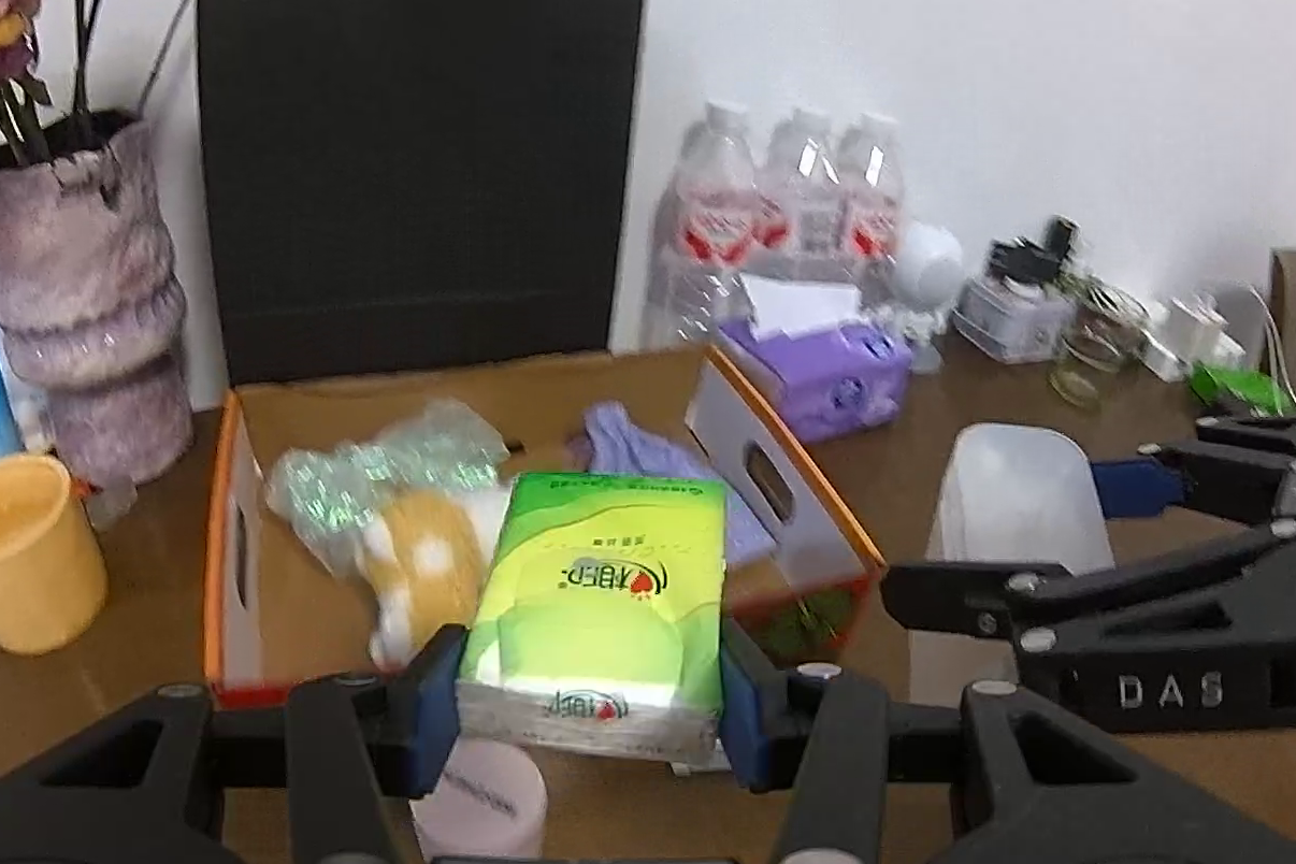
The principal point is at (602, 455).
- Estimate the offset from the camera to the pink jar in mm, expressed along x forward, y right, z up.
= (297, -42, -144)
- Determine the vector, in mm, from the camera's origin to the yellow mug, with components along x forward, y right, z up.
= (344, -302, -59)
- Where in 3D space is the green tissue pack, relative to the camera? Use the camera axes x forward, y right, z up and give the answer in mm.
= (147, 2, -29)
